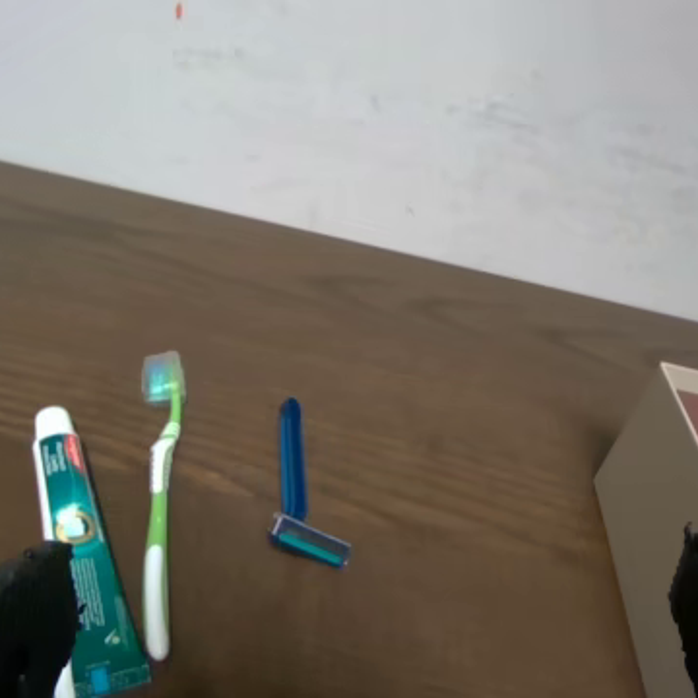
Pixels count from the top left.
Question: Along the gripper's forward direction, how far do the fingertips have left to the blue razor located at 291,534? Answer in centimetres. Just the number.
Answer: 16.0

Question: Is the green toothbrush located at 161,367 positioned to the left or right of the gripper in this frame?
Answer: left

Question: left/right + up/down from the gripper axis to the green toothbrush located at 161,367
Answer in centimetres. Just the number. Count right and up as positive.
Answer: -12.0, -10.1

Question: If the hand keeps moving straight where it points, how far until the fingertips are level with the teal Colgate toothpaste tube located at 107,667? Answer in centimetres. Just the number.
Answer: 8.5

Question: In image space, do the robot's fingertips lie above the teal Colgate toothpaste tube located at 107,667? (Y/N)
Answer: Y

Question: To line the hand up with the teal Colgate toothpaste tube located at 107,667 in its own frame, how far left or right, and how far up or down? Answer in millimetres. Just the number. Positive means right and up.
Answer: -94, -135

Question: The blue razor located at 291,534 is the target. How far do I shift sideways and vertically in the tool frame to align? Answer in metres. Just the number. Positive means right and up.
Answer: -0.034, -0.139

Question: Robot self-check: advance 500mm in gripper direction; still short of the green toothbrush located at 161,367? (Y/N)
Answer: N

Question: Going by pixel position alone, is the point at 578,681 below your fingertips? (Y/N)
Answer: Y

